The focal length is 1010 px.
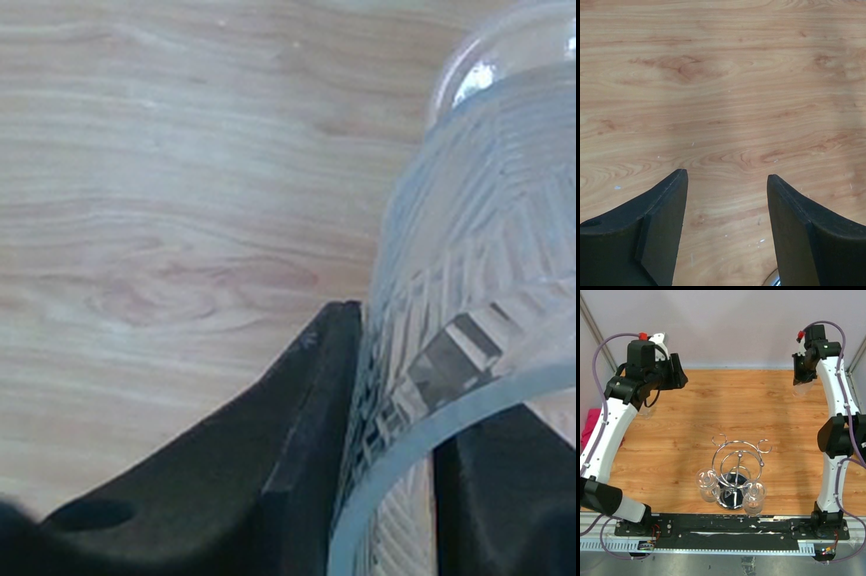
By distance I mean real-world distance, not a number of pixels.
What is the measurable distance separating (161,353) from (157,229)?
1.88 inches

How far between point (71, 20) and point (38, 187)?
0.060m

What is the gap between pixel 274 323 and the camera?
0.359 metres

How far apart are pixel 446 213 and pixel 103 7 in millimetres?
226

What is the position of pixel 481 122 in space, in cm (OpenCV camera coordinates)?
(2.8, -2.4, 14.2)

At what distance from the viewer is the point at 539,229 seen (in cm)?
11.4

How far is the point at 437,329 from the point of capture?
10.9cm

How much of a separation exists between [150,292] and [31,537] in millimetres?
325

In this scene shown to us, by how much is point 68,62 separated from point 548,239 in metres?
0.254

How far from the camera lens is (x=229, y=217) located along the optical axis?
346 mm

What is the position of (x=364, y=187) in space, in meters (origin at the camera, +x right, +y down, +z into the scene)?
(0.026, -0.034, 0.332)

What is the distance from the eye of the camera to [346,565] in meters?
0.108

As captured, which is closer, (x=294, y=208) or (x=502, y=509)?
(x=502, y=509)

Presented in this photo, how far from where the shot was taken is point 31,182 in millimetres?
356

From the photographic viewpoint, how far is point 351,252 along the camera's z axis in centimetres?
34.2

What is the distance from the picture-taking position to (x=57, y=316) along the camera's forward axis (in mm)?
376

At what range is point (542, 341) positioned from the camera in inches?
3.88

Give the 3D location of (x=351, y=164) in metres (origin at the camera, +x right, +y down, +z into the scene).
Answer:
(0.021, -0.041, 0.329)

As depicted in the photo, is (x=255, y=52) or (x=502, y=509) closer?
(x=502, y=509)
